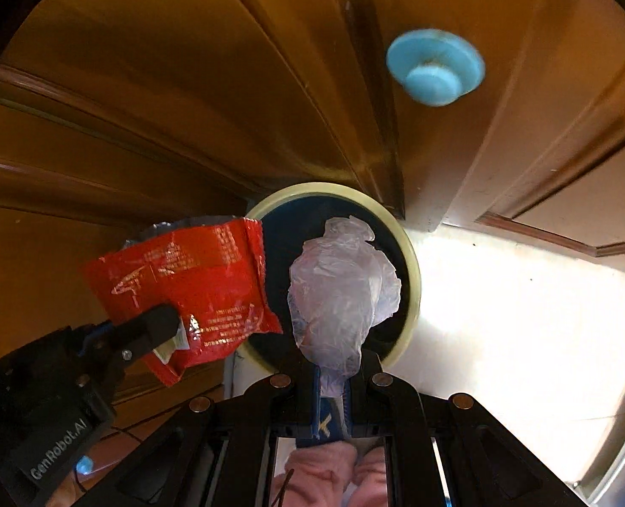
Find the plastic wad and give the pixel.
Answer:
(342,298)

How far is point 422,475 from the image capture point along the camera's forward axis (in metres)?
0.036

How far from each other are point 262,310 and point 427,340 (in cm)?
42.9

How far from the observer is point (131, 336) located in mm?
88

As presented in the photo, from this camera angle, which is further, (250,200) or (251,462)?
(250,200)

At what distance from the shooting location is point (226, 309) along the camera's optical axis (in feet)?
0.489

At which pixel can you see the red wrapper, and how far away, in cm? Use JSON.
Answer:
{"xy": [197, 281], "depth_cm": 13.8}

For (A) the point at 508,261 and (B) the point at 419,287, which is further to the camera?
(A) the point at 508,261

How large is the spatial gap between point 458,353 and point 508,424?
0.820ft

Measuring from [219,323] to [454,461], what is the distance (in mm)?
139

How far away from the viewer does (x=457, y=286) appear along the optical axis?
46.1 cm

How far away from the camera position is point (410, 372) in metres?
0.476

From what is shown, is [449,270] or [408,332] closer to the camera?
[408,332]

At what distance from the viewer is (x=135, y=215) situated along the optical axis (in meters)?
0.300

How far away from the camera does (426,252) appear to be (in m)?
0.487

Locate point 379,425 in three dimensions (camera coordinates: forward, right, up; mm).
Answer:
(61, 19, -49)

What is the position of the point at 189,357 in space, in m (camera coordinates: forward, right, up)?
(0.136, -0.075, -0.061)

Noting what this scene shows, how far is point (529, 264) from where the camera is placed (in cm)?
40.1

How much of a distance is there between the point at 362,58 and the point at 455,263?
18.57 inches
